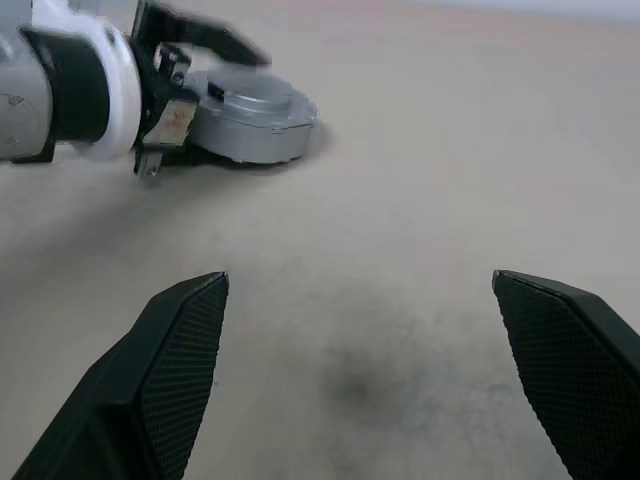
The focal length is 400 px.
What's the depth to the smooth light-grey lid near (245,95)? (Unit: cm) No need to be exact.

Approximately 23 cm.

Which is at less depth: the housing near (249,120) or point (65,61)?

Point (65,61).

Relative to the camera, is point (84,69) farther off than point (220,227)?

No.

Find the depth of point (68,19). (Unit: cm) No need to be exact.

Approximately 19 cm.

